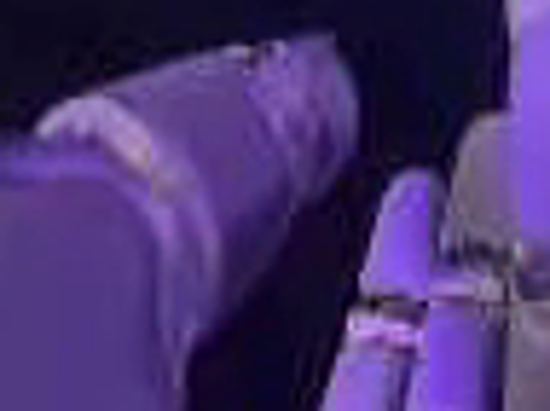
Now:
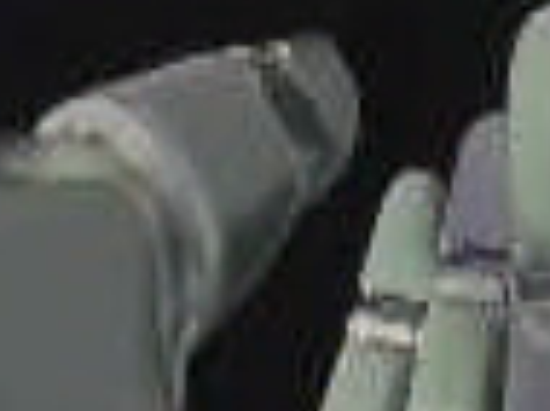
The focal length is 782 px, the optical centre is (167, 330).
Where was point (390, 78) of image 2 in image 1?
[386, 79]
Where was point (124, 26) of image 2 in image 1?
[126, 13]
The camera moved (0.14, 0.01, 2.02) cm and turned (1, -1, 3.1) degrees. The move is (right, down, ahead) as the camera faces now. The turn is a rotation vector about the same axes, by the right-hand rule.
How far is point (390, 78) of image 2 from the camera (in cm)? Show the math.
Match in image 1: (386, 79)
Lens distortion: too large to triangulate
Depth by eye ≈ 71.5 cm
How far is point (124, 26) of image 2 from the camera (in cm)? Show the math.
Match in image 1: (126, 13)
Lens distortion: too large to triangulate
Depth by eye ≈ 78.3 cm
